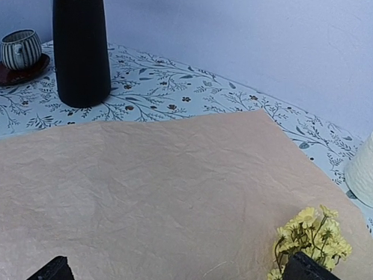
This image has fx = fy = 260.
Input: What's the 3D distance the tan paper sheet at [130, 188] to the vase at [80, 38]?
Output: 23.1 centimeters.
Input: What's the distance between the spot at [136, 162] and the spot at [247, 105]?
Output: 25.5 centimeters.
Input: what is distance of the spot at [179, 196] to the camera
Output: 29.6 centimeters.
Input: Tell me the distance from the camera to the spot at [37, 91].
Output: 43.8 centimeters.
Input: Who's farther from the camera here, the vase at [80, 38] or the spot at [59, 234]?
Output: The vase at [80, 38].
